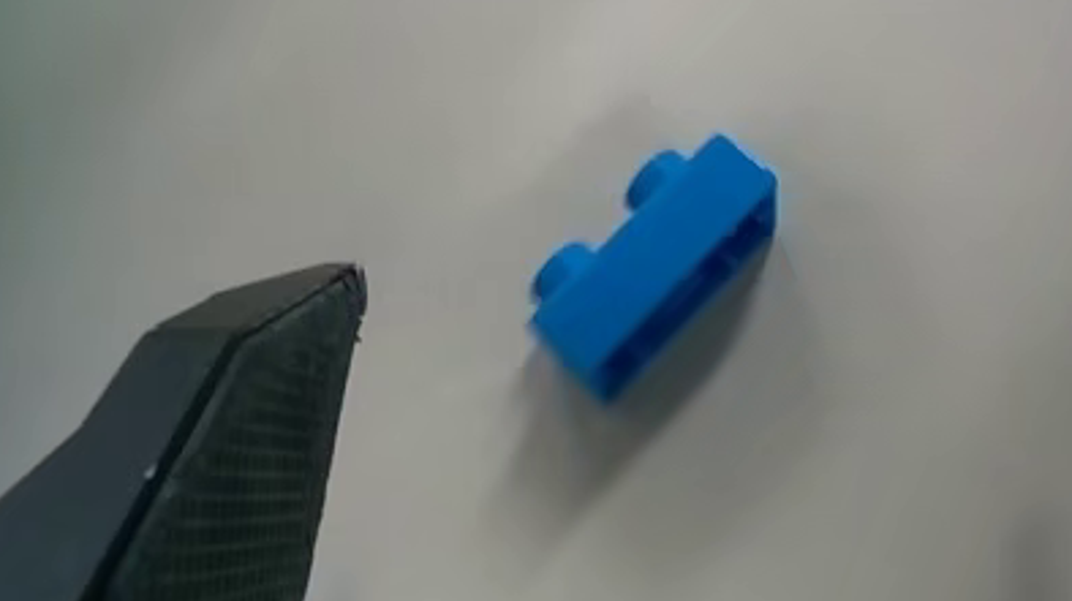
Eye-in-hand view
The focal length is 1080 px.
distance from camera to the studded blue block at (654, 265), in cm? 12.8 cm
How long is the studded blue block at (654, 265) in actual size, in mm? 34 mm
